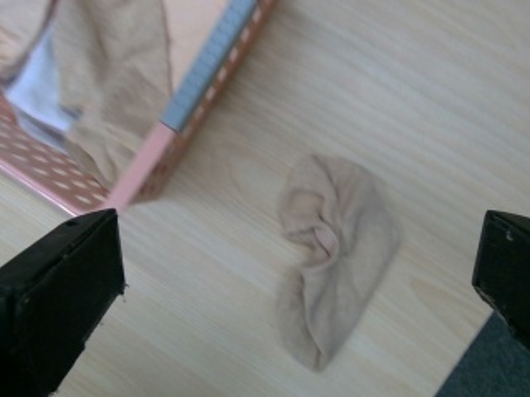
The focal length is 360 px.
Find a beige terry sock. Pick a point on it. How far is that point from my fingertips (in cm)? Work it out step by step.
Where the fingertips would meet: pixel (292, 219), depth ≈ 11.2 cm
Beige terry sock: pixel (333, 215), depth ≈ 25.6 cm
Forward = object depth - fingertip depth = 25.6 - 11.2 = 14.4 cm
Right of the fingertips ≈ 4.0 cm
Down from the fingertips ≈ 0.6 cm
Distance = √(forward² + right² + down²) = √(14.4² + 4.0² + 0.6²) = 15.0 cm
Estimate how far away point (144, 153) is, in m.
0.181
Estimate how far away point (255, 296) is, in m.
0.262
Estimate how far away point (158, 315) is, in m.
0.268
